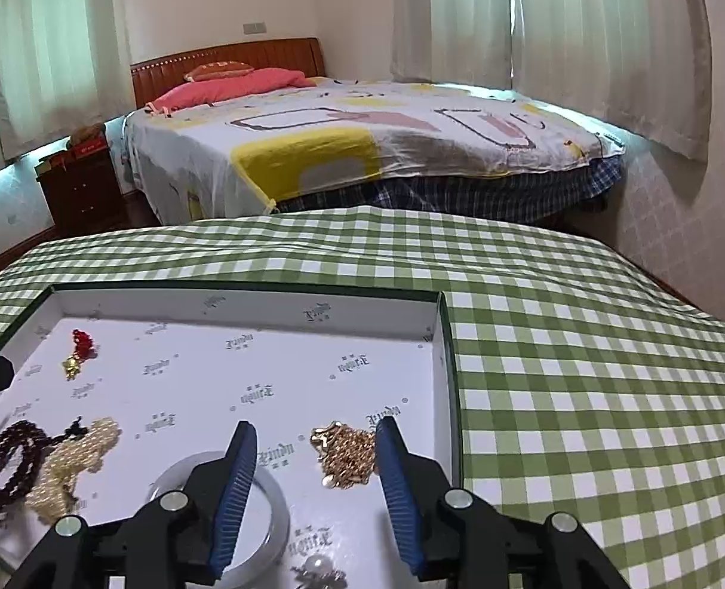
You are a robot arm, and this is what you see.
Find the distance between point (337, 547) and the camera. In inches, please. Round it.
About 5 inches from the camera.
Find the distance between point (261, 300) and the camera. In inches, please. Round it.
About 9 inches from the camera.
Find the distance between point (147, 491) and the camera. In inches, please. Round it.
About 5 inches from the camera.
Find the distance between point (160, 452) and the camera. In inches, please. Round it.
About 6 inches from the camera.
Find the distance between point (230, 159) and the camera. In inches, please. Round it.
About 17 inches from the camera.
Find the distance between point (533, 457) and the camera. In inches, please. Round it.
About 6 inches from the camera.
